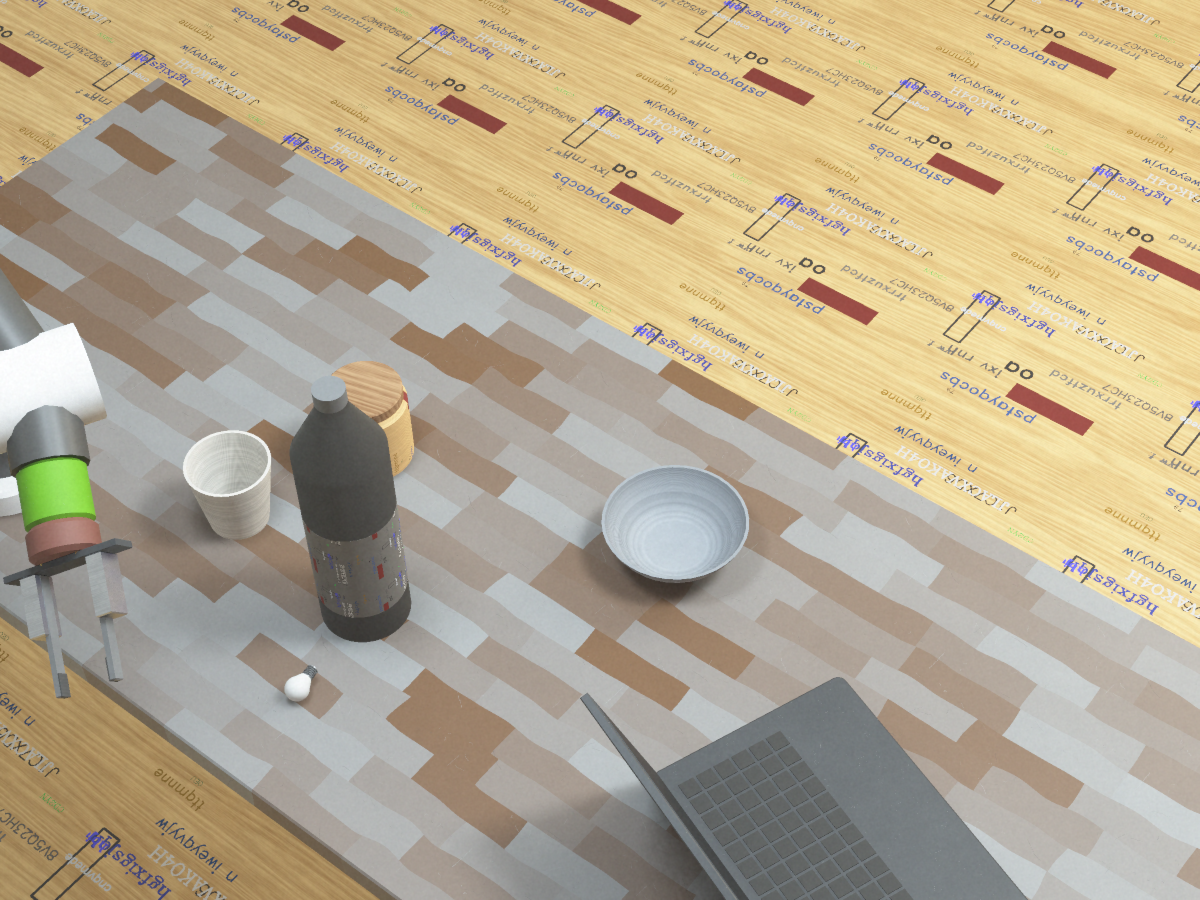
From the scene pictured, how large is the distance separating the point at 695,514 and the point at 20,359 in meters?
0.702

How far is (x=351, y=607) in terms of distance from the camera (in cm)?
191.3

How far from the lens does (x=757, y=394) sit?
10.282 ft

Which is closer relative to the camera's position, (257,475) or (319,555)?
(319,555)

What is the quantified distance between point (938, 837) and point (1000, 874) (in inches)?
2.44

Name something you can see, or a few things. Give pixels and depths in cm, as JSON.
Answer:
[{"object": "cup", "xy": [228, 475], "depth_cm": 205.9}, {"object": "bowl", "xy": [675, 523], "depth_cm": 203.9}]

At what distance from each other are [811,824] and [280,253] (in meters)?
0.938

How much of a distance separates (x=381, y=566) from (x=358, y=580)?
0.082ft

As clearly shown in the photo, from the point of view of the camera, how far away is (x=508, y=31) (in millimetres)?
3745

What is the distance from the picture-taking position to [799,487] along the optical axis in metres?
2.073

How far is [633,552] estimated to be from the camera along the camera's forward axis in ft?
6.599

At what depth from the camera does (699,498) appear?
2.042 meters

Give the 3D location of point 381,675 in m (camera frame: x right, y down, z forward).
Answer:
(-0.207, 0.214, 1.929)

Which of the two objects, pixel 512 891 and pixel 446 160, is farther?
pixel 446 160

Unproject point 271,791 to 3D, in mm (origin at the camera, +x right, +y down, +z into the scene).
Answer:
(-298, 310, 1847)

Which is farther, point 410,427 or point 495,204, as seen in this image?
point 495,204

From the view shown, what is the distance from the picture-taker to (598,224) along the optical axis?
339.5 cm

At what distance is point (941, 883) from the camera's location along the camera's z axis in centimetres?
175.9
